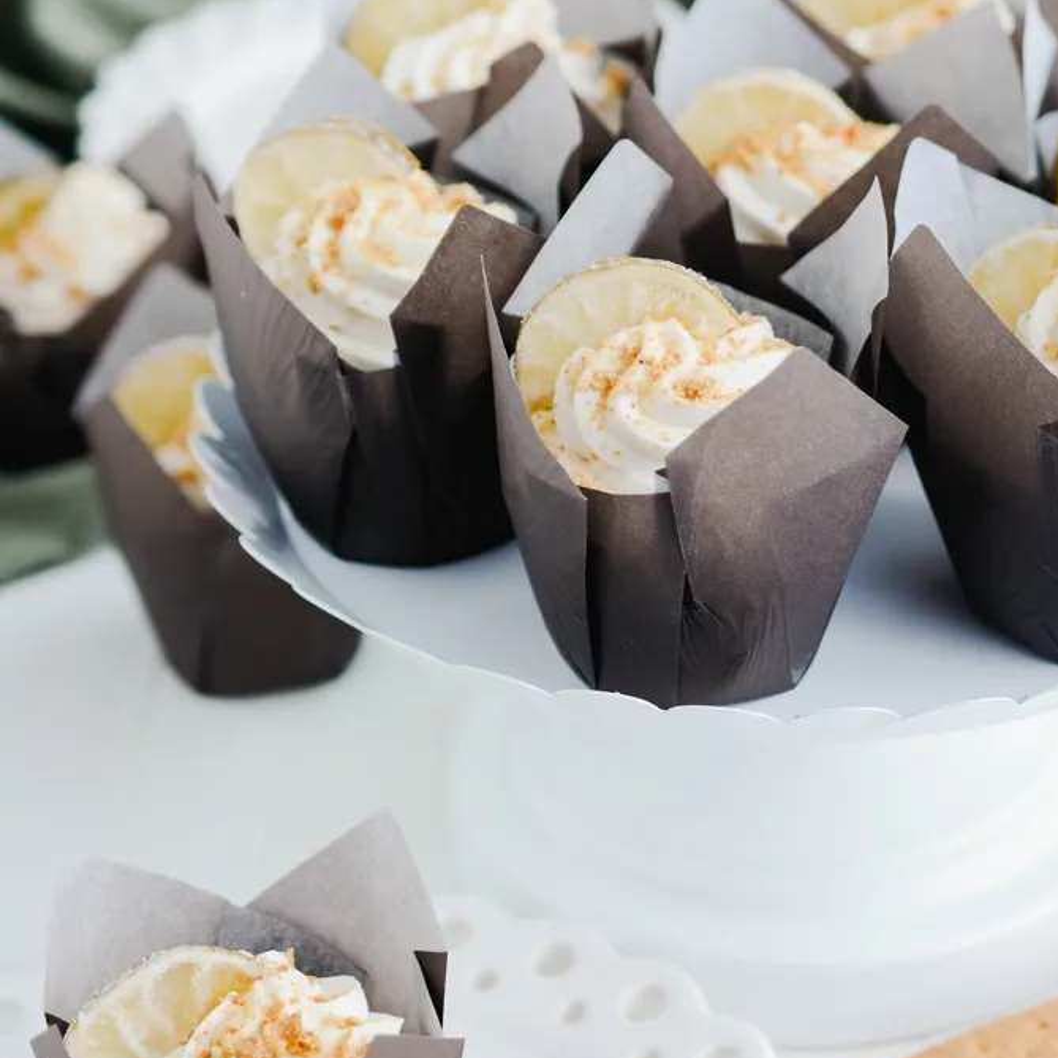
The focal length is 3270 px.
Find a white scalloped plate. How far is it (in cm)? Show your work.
Location: (209, 73)
Opposite edges: (79, 146), (320, 10)
Apparent span = sqrt((320 - 79)**2 + (146 - 10)**2) = 277 px
Real span ~ 8.3 cm
Depth = focal length * real span / apparent span = 3270 * 8.3 / 277 = 98.0 cm
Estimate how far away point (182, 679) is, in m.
0.803
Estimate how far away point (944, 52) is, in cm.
75.3
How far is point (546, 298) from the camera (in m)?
0.671
